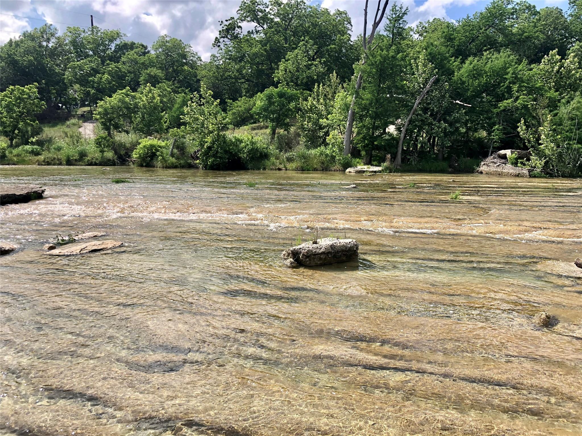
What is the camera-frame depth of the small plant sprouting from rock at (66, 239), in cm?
789.3
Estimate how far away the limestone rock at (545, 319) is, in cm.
431.4
